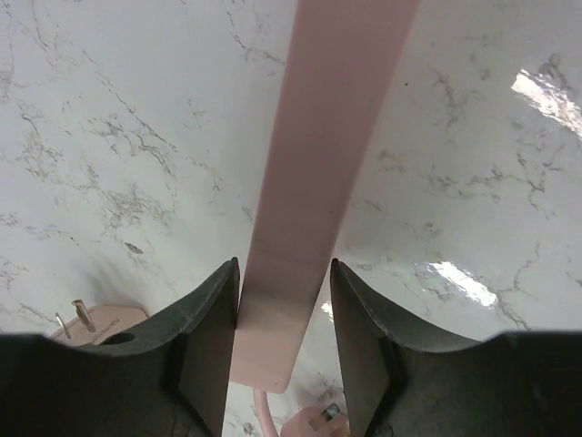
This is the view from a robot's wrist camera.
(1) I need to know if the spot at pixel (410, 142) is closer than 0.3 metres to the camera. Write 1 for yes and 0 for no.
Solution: 1
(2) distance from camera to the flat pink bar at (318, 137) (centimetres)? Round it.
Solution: Depth: 10 centimetres.
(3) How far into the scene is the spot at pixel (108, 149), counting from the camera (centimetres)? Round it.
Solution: 19 centimetres, roughly.
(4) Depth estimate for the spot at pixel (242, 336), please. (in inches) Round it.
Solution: 6 inches from the camera.
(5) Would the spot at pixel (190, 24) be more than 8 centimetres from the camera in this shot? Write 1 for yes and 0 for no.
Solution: 1
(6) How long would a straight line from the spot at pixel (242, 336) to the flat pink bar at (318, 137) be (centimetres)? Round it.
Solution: The distance is about 9 centimetres.
